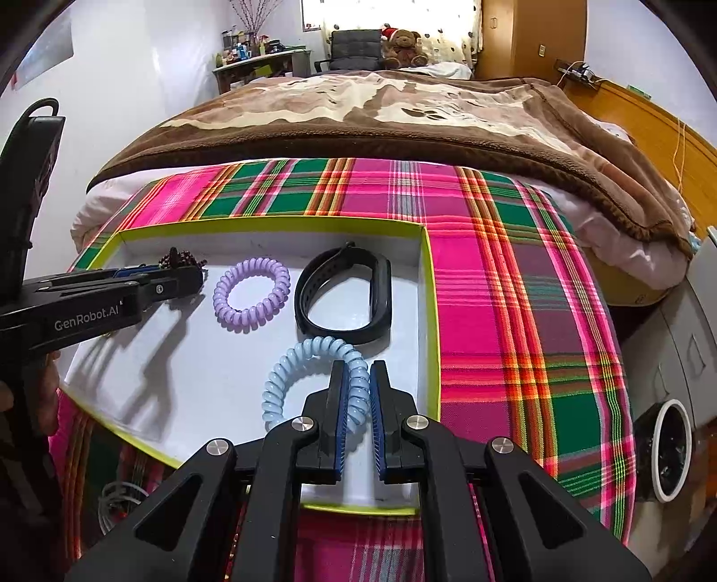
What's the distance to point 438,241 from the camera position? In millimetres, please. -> About 197mm from the camera.
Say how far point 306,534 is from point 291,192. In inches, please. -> approx 10.5in
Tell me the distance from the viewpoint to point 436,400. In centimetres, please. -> The camera is 9.7cm from point 436,400.
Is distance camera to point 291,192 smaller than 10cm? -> nope
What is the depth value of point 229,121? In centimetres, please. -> I'd say 59.7cm.
